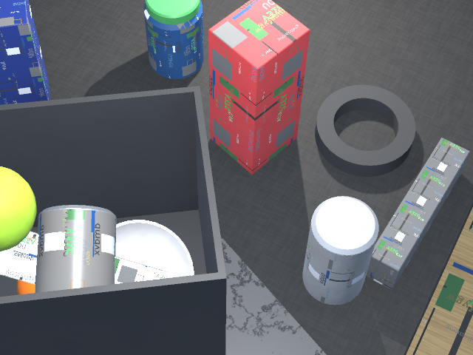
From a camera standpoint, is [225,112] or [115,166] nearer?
[115,166]

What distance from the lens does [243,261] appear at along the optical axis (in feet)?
3.354

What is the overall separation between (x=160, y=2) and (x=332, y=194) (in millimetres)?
294

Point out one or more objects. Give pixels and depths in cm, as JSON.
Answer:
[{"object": "box", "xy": [416, 213], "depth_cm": 100.4}]

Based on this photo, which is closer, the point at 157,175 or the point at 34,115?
the point at 34,115

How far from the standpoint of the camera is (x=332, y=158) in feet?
3.547

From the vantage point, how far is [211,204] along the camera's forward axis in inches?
31.64

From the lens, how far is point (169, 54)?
1.108 m

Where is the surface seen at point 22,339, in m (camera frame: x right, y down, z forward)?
(-0.186, 0.141, 0.815)

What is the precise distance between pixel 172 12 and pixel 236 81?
0.147 m

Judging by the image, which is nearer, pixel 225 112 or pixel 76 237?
pixel 76 237

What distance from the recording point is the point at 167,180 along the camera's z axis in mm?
992

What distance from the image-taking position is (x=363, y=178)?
108.2 cm

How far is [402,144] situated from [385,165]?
0.034m

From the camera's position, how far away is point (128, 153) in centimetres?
93.9

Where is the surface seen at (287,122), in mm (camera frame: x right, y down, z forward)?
(58, -62, 1059)

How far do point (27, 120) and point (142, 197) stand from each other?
0.608 feet

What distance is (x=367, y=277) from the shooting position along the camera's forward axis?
1.014 meters
